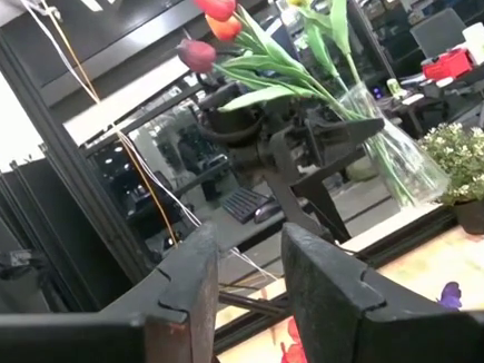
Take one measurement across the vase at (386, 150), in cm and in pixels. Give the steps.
Actual span ≈ 13.9 cm
Edges: (340, 101), (433, 200)
Span in pixels = √((433 − 340)² + (200 − 101)²) = 136 px
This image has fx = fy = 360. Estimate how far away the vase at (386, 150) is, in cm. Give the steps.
Distance = focal length × actual span ÷ span in pixels = 360 × 13.9 ÷ 136 = 36.8 cm
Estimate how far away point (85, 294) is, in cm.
273.4
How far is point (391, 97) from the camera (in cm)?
266.9
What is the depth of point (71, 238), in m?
2.876
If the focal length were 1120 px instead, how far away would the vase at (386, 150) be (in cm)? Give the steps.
Distance = focal length × actual span ÷ span in pixels = 1120 × 13.9 ÷ 136 = 114.5 cm
